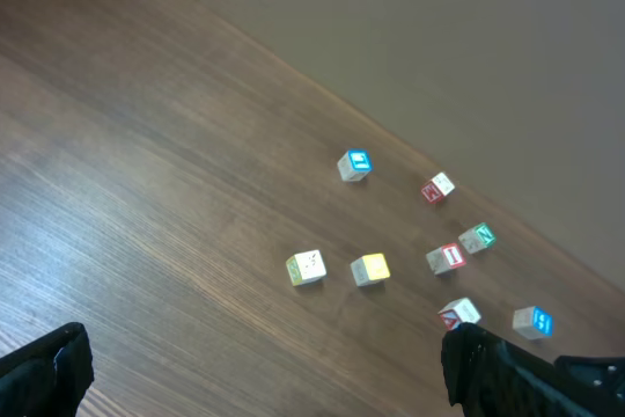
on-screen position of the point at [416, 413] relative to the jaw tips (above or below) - below
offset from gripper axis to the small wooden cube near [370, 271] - right: 10.8cm, down: 18.2cm
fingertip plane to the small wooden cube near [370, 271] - 28.6cm
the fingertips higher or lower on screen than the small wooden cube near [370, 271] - lower
